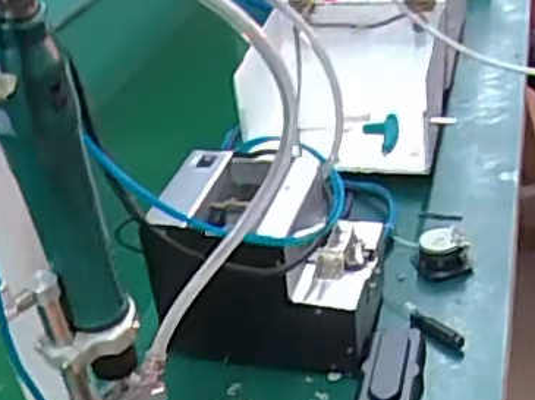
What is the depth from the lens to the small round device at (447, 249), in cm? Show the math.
Opposite edges: (441, 227), (441, 281)
Physical size across the line of sight: about 5.5 cm
Size in the image = 281 - 227 = 54 px
Focal length: about 830 px
Distance from the camera = focal length * physical size / size in the image = 830 * 5.5 / 54 = 84.5 cm
